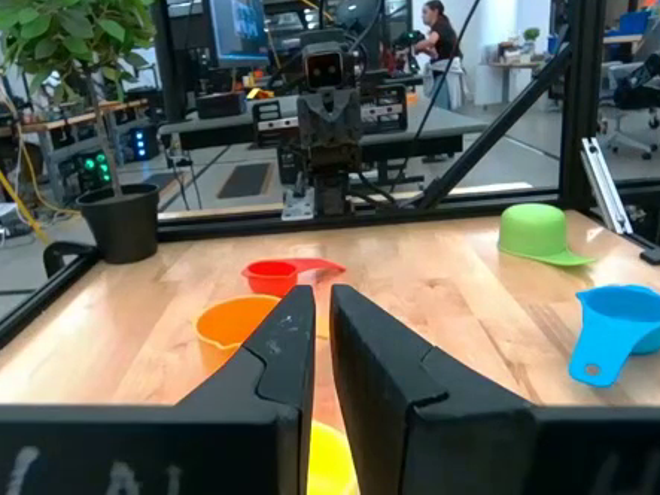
Q1. Tapping the orange cup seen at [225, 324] on its right edge sends it which way, toward the centre or away from the centre of the image?
(A) away from the centre
(B) toward the centre
A1. A

Q2. Is the statement 'the orange cup is to the right of the gripper, as the camera sees it' true or false?
(A) false
(B) true
A2. A

